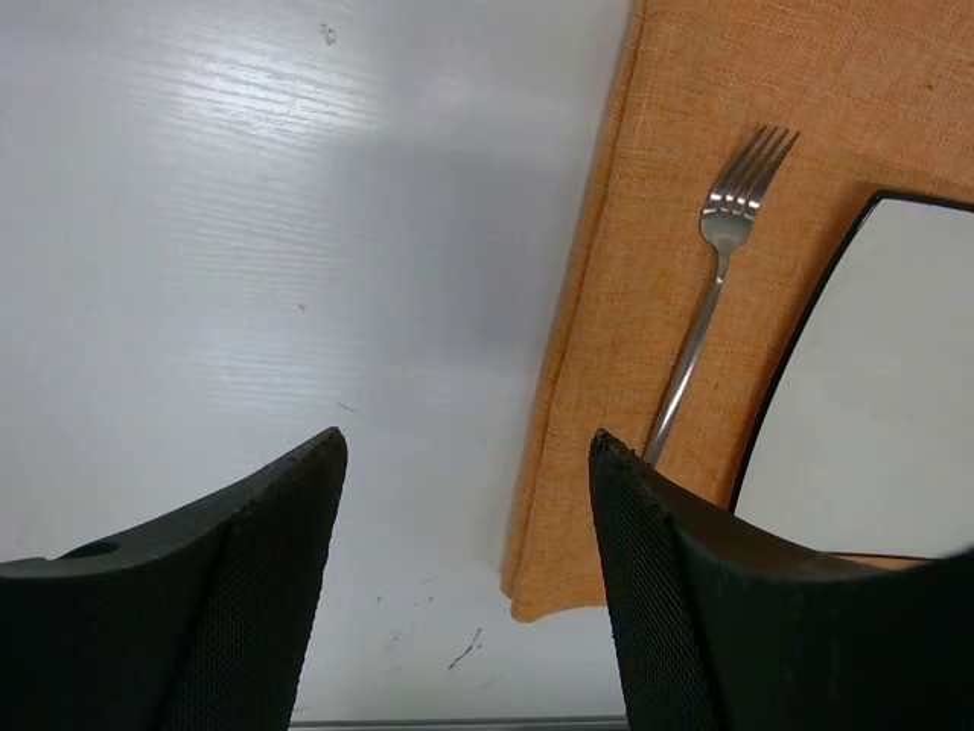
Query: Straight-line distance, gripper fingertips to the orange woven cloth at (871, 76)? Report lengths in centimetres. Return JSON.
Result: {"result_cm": 25.0}
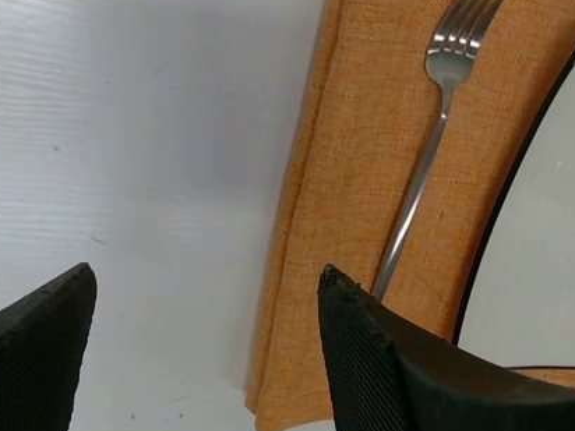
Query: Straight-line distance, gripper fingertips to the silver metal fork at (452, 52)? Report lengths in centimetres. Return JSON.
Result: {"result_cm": 19.7}
